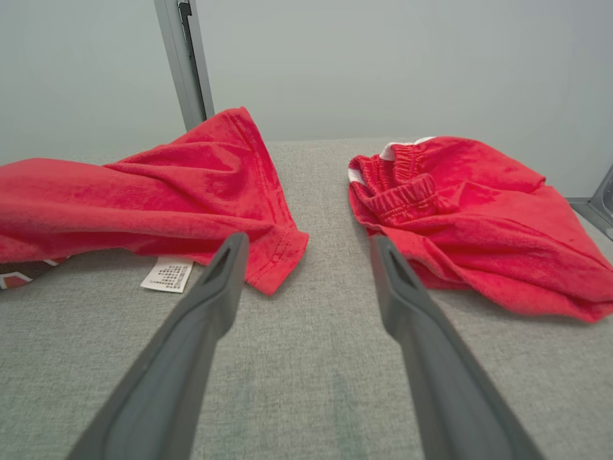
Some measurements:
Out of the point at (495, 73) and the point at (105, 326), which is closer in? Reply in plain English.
Looks like the point at (105, 326).

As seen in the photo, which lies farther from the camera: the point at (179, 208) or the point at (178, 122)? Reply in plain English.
The point at (178, 122) is farther.

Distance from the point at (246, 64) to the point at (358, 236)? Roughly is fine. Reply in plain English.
It's about 493 millimetres.

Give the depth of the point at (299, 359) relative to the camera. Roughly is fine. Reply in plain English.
About 163 millimetres.

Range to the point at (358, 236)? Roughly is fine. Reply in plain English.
It's roughly 234 millimetres from the lens.

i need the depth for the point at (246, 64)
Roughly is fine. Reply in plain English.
Maybe 582 millimetres.

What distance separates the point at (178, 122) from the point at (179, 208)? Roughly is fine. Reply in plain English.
Looks like 490 millimetres.

